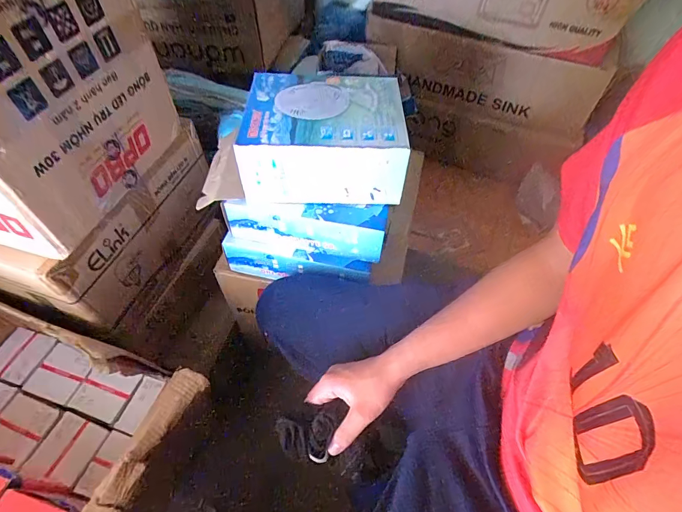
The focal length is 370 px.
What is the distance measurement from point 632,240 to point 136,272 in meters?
0.72

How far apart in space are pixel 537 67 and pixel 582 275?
1.27 m

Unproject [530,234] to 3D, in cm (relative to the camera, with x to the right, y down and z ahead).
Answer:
(70.2, -8.1, 137.4)

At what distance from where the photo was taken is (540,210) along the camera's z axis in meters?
1.38

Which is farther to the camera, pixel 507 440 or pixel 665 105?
pixel 507 440

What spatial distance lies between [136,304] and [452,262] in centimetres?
98.1

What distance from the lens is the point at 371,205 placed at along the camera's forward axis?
2.032 ft

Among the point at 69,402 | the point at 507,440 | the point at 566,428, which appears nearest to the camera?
the point at 566,428

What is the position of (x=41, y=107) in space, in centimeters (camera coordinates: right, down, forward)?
(-36.2, -18.0, 44.9)

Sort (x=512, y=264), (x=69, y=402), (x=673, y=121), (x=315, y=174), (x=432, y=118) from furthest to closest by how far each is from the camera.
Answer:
(x=432, y=118) > (x=69, y=402) > (x=315, y=174) > (x=512, y=264) > (x=673, y=121)

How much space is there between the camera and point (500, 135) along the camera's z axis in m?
1.42

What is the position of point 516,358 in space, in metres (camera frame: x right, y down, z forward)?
(0.216, 0.126, 0.458)

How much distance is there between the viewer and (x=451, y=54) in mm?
1361

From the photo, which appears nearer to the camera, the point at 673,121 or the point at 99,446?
the point at 673,121

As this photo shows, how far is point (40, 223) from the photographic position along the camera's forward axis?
1.569 feet

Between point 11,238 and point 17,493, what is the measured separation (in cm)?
41.1

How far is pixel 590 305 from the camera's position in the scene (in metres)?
0.34

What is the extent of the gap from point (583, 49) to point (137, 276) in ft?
4.98

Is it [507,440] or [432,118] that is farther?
[432,118]

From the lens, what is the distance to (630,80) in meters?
1.29

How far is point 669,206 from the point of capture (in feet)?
0.78

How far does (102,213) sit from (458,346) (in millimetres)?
549

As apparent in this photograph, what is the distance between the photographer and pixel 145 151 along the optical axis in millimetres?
635
